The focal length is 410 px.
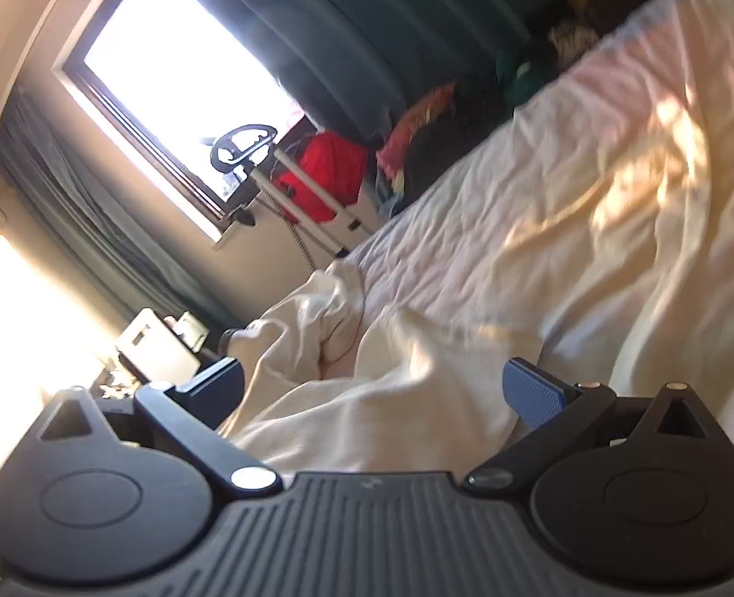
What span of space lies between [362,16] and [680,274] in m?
1.587

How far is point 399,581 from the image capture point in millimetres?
40

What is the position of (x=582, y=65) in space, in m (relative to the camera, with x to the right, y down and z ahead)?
(0.364, -0.385, 0.531)

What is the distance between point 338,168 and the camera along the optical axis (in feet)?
4.577

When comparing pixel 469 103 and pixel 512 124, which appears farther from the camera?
pixel 469 103

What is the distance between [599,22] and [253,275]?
1.859 metres

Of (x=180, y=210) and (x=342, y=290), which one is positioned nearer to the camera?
(x=342, y=290)

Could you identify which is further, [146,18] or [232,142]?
[146,18]

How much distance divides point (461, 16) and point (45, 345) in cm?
243.1

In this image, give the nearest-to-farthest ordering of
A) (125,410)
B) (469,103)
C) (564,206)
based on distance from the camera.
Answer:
1. (125,410)
2. (564,206)
3. (469,103)

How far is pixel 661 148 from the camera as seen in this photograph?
1.011ft

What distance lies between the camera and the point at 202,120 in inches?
69.63

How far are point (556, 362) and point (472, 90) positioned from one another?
3.598 feet

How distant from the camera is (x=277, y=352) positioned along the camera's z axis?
1.813ft

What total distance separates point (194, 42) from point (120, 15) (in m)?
0.538

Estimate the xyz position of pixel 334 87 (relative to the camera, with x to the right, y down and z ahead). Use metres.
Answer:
(-0.134, -0.841, 1.467)

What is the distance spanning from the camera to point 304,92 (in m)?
1.485

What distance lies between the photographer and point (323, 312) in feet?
1.945

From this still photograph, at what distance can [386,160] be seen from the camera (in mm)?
1430

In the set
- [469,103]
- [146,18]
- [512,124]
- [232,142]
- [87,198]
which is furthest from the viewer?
[87,198]

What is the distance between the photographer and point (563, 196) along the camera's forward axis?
0.404 metres

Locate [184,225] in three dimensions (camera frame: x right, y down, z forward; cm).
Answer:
(-94.4, -36.3, 193.0)

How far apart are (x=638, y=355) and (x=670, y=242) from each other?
10.8 centimetres
